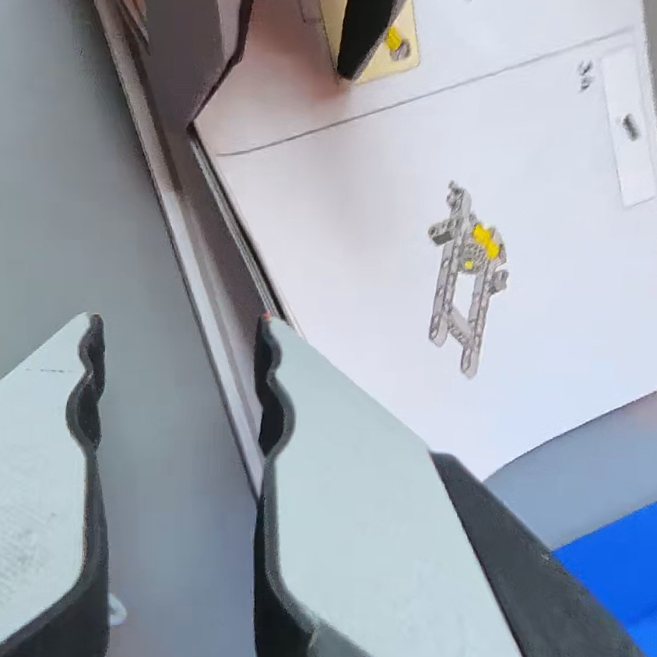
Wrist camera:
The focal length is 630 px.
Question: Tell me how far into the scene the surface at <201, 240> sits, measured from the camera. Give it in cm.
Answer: Looks like 18.6 cm.

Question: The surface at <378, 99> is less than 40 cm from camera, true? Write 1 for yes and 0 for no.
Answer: 1

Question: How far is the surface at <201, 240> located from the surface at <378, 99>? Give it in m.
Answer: I'd say 0.075 m.

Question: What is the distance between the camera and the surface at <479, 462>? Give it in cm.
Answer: The surface at <479, 462> sits about 25.0 cm away.

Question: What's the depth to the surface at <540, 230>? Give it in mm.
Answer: The depth is 256 mm.

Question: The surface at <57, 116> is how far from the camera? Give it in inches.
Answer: I'd say 6.5 in.

